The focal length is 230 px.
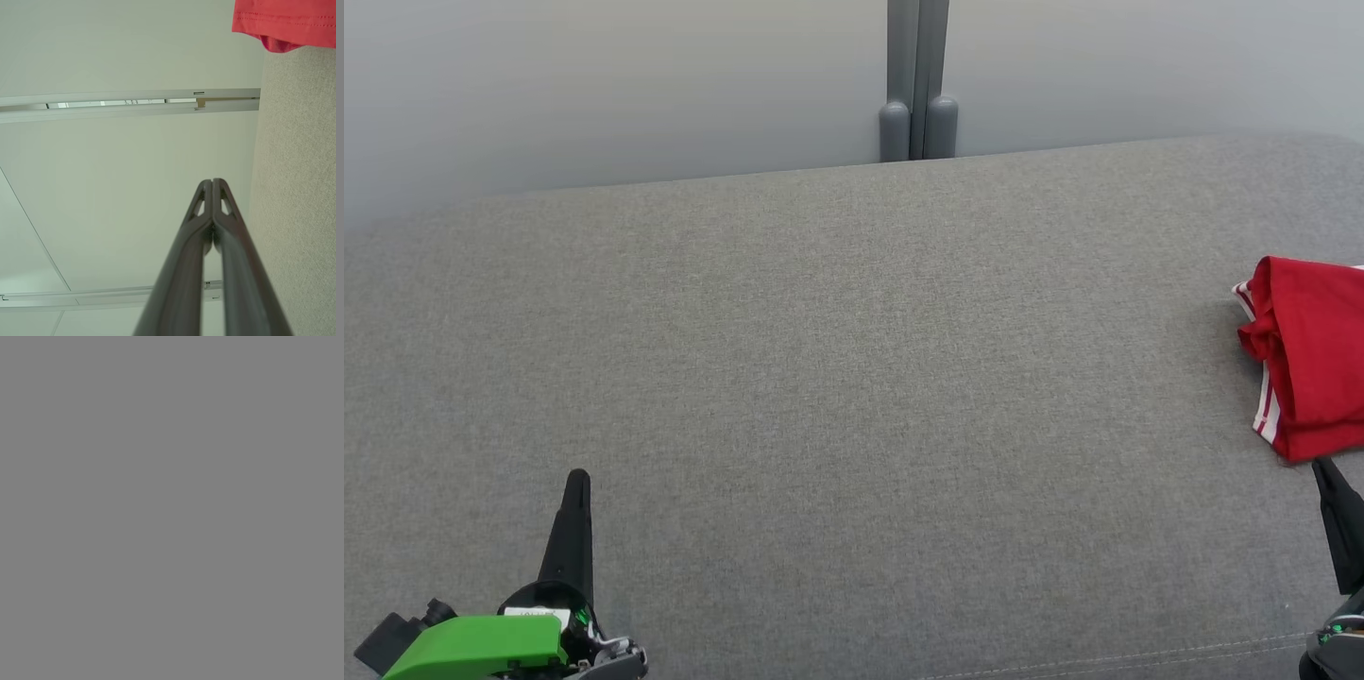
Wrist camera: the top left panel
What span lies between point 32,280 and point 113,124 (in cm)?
86.6

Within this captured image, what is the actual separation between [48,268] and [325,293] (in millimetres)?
1136

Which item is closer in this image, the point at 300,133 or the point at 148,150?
the point at 300,133

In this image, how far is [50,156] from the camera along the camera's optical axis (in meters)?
0.806

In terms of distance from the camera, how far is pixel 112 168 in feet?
2.660

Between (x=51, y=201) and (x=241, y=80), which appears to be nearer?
(x=241, y=80)

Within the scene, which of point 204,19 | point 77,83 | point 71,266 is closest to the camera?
point 204,19

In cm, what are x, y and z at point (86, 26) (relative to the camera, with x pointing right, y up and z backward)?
(-20.5, 36.1, -61.4)

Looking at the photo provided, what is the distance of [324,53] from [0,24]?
76.2 cm

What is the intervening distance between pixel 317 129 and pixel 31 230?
3.444ft

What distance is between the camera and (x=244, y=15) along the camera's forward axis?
0.207m

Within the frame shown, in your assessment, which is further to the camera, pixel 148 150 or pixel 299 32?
pixel 148 150

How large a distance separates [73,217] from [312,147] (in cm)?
89.0

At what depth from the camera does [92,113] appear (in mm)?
723

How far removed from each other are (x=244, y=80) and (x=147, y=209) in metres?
0.561

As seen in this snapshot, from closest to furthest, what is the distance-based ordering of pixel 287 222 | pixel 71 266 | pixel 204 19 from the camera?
1. pixel 287 222
2. pixel 204 19
3. pixel 71 266

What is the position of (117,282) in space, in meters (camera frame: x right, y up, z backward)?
(-0.226, -0.523, -1.099)

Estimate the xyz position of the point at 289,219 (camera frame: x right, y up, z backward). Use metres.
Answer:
(0.166, -0.071, -0.295)

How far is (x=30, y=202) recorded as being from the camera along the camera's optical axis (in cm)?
90.7

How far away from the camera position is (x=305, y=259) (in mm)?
258

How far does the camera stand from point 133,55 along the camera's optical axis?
638mm

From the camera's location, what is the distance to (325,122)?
20.2cm

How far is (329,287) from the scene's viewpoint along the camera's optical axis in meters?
0.215
